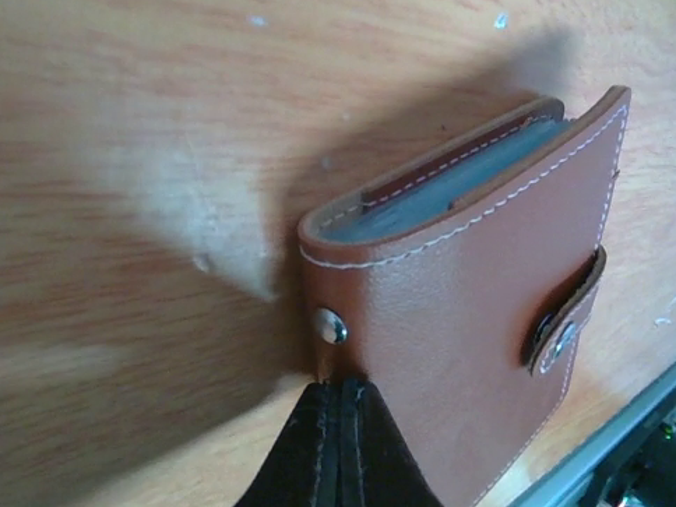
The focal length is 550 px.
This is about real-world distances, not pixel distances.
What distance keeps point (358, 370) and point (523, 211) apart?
1.63 inches

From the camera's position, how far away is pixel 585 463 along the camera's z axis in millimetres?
353

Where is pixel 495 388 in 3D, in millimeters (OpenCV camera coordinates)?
(36, 31, 128)

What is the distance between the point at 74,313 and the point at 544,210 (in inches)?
3.26

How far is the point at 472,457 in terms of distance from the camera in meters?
0.139

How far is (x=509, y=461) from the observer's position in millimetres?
159

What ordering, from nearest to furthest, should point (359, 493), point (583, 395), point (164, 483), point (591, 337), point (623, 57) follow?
point (359, 493)
point (164, 483)
point (623, 57)
point (591, 337)
point (583, 395)

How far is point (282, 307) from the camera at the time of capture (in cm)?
9.2

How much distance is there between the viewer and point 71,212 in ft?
0.198

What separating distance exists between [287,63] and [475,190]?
0.128 ft

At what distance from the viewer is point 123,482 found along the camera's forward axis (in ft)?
0.281

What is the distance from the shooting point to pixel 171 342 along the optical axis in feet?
0.259

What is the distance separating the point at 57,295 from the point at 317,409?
1.56 inches

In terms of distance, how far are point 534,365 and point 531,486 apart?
0.697ft

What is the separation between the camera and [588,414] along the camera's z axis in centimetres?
30.3

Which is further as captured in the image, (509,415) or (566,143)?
(509,415)

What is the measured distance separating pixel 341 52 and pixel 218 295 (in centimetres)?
3.9

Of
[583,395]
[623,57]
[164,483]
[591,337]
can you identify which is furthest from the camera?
[583,395]

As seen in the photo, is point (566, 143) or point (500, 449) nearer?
point (566, 143)

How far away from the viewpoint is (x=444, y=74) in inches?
3.64

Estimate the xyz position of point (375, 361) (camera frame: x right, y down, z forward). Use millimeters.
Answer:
(6, 17, 90)

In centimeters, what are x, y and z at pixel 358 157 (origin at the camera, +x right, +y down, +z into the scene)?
(0.3, -1.6, 8.7)

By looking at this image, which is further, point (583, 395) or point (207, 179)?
point (583, 395)
